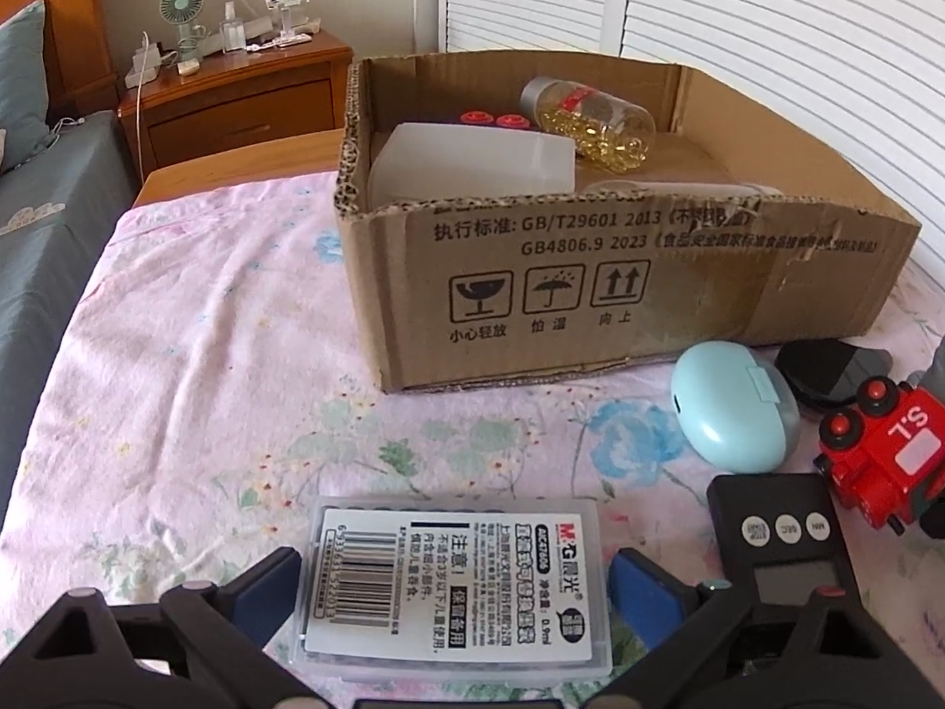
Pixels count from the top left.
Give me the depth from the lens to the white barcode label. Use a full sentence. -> The depth of the white barcode label is 0.13 meters.
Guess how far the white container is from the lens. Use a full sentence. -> Measured from the camera, the white container is 0.19 meters away.
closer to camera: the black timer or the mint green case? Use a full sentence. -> Of the two, the black timer and the mint green case, the one nearest the camera is the black timer.
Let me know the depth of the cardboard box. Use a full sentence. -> The cardboard box appears at a camera distance of 0.17 meters.
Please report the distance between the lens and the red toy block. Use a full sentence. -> By my estimate, the red toy block is 0.14 meters from the camera.
